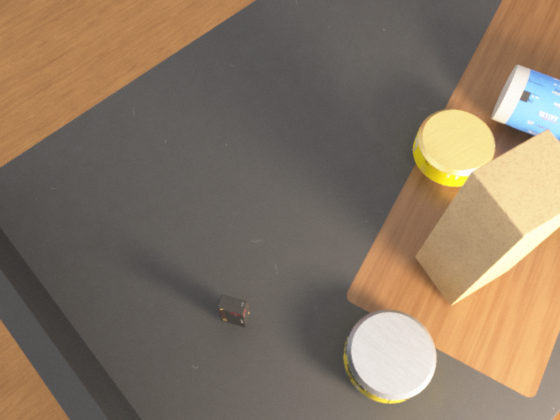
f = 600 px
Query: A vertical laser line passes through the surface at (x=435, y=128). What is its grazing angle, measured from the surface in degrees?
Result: 90 degrees
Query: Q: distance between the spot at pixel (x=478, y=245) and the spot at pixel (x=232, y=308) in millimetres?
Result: 228 millimetres
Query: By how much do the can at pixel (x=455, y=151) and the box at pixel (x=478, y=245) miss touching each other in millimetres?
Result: 44 millimetres
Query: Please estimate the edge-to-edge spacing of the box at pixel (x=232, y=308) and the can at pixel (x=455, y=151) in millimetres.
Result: 251 millimetres
